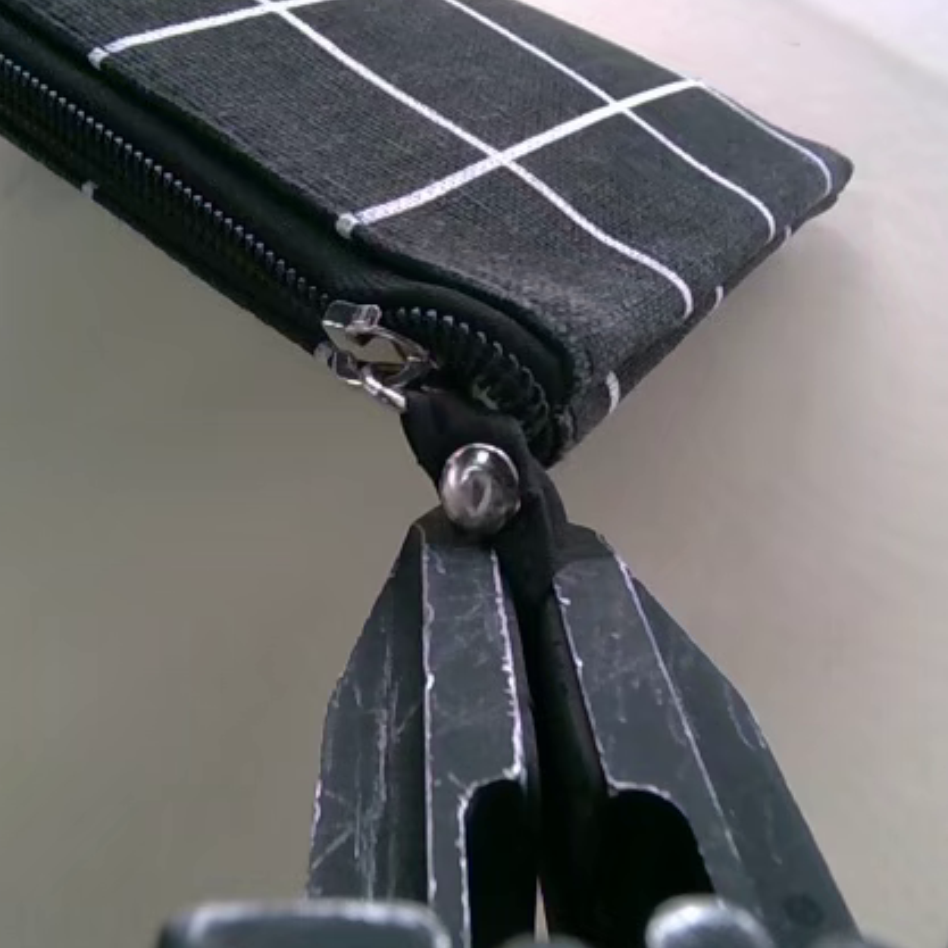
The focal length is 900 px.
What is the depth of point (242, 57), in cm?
11.9
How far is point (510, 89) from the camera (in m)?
0.15
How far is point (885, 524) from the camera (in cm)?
16.1
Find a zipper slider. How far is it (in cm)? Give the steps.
Pixel: (369, 355)
Edges: (323, 317), (414, 382)
Span in pixels = √((414 - 323)² + (382 - 317)²) = 112 px
Real span ≈ 1.2 cm
Depth = focal length · real span / span in pixels = 900 · 1.2 / 112 = 9.6 cm
